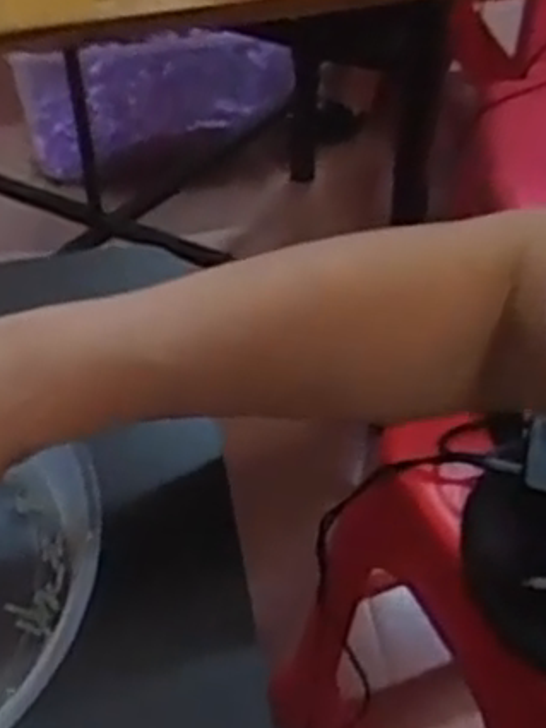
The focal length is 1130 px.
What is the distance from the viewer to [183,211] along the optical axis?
1834mm

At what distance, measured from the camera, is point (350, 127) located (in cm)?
204.3

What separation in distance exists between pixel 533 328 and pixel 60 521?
0.20 meters

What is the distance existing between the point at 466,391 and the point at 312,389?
0.06 meters

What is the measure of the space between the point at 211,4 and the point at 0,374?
46.6cm

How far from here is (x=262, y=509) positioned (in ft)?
3.71

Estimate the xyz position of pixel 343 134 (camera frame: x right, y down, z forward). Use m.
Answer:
(0.123, -0.411, 2.045)

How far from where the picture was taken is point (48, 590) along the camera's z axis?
438 mm

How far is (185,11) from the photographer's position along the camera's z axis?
31.11 inches

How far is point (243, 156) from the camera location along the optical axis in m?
1.84

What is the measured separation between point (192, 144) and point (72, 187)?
8.65 inches

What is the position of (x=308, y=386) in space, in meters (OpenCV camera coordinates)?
(0.014, 0.009, 0.442)

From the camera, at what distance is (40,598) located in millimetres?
436

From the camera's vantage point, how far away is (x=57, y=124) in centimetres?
188.2

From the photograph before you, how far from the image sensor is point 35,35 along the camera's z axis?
785 millimetres

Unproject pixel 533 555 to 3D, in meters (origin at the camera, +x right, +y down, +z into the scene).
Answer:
(0.171, 0.127, 0.765)

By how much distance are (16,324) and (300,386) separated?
11.2cm
